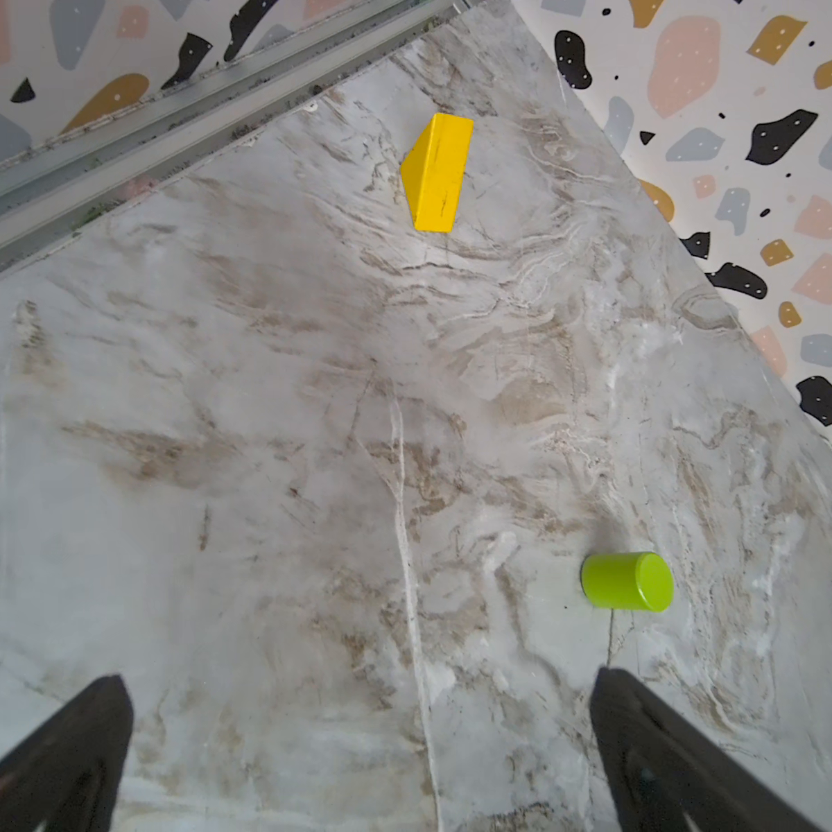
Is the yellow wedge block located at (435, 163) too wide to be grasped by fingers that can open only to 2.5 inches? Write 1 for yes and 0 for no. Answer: 0
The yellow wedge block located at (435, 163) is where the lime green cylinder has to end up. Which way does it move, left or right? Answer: left
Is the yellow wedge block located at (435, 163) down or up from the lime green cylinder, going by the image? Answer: up
